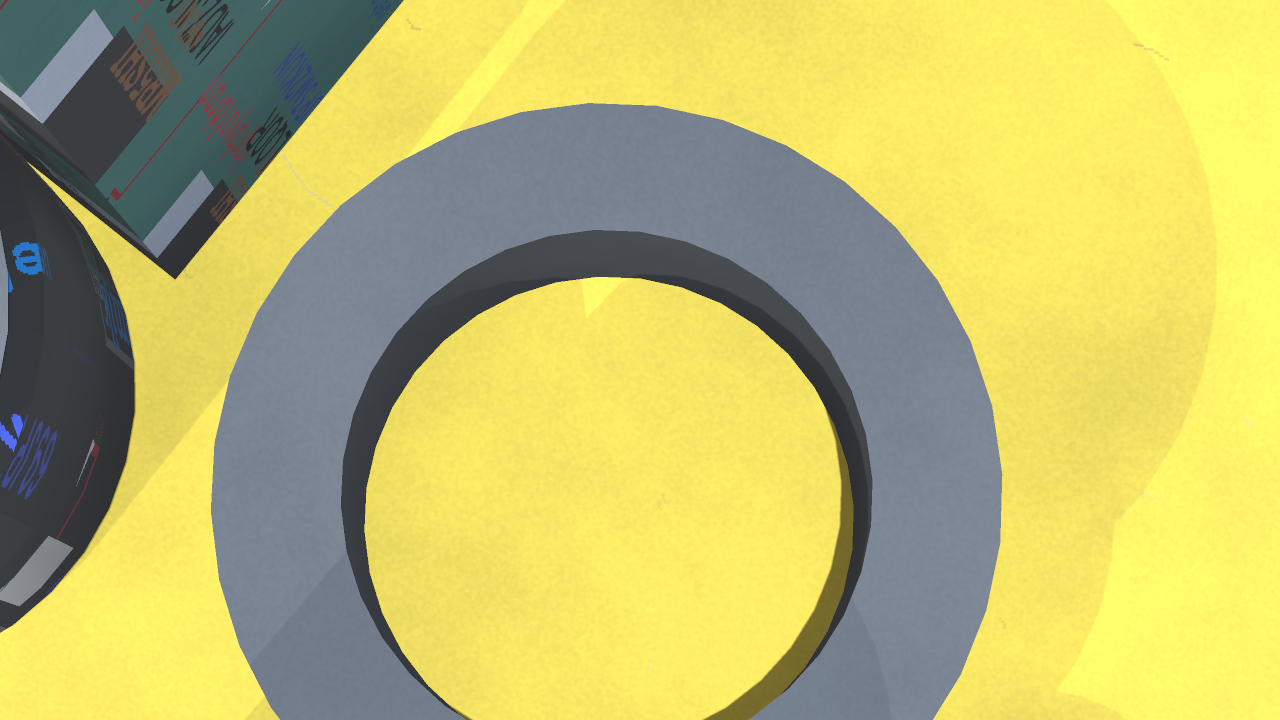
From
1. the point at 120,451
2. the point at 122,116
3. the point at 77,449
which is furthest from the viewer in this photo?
the point at 120,451

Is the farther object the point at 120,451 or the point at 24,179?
the point at 120,451

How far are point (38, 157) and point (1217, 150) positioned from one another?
7.23 inches

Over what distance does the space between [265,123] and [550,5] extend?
54mm

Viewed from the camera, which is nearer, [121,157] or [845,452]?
[121,157]

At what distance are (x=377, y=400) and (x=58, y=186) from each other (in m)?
0.067

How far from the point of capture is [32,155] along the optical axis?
56.7 centimetres

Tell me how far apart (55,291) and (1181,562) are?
0.186m

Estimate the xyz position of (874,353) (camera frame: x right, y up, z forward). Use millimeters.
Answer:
(34, 1, 551)

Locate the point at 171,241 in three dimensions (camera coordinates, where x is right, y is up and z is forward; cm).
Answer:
(-7.0, 1.8, 57.8)

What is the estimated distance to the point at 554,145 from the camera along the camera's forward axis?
21.83 inches

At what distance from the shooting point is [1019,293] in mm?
600

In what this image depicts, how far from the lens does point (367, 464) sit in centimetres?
59.0

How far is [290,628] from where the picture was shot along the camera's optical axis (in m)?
0.546

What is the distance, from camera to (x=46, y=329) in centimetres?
50.4

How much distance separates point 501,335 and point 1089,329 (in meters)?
0.092

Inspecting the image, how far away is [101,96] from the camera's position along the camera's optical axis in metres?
0.481

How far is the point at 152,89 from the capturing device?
502mm

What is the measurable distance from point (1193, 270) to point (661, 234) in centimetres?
9.6

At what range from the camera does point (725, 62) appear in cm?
60.5

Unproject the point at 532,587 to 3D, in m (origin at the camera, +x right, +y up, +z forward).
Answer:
(-0.017, -0.035, 0.595)

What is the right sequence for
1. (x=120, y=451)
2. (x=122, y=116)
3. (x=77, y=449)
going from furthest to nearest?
(x=120, y=451)
(x=77, y=449)
(x=122, y=116)

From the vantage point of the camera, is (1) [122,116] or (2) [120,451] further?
(2) [120,451]
